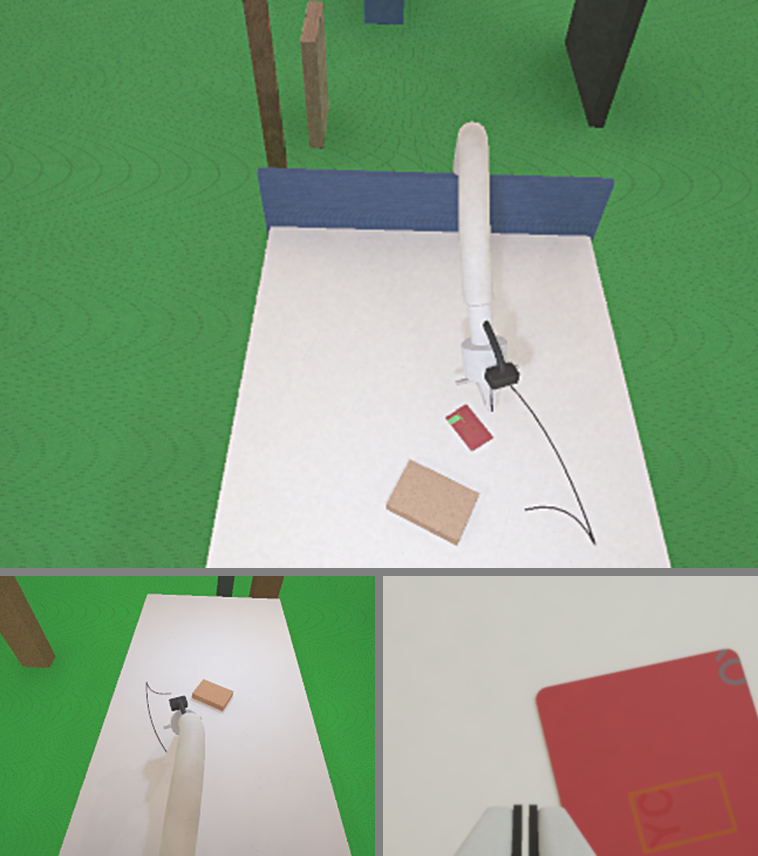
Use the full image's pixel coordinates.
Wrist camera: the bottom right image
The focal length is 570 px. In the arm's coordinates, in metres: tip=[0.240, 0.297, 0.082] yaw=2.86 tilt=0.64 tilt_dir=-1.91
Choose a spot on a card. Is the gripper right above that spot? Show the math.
Card: at (693, 825)
Where the gripper would land, going straight down: (517, 832)
Gap right in the picture ≈ 0.042 m
Gap up in the picture ≈ 0.002 m
Picture right, in the arm's axes = (cos(yaw), sin(yaw)) = (cos(2.86), sin(2.86)) = (-0.961, 0.278)
Picture up, in the arm's axes = (-sin(yaw), cos(yaw)) = (-0.278, -0.961)
Move = gap right · picture right + gap up · picture up = 0.042 · (-0.961, 0.278) + 0.002 · (-0.278, -0.961) = (-0.041, 0.010) m
Goal = tip + move = (0.240, 0.297) + (-0.041, 0.010) = (0.199, 0.307) m
Distance to move = √((-0.041)² + 0.010²) = 0.042 m
Lined up (within 0.02 m)? 0.042 ≥ 0.02, so no
